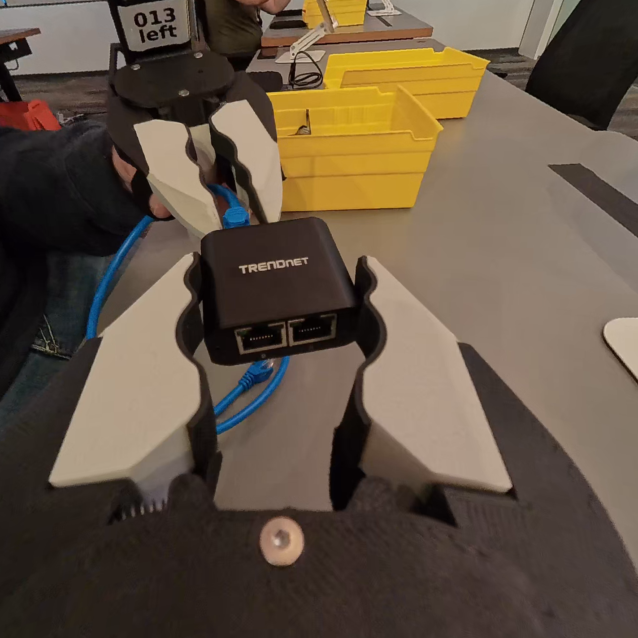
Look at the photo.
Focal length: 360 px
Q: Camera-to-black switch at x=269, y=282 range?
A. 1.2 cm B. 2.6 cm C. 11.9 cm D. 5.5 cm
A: C
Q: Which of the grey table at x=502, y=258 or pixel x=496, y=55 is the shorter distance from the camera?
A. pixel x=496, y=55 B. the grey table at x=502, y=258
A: B
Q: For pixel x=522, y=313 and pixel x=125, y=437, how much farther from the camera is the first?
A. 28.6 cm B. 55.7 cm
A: A
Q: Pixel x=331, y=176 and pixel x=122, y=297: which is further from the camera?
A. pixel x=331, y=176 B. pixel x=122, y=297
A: A
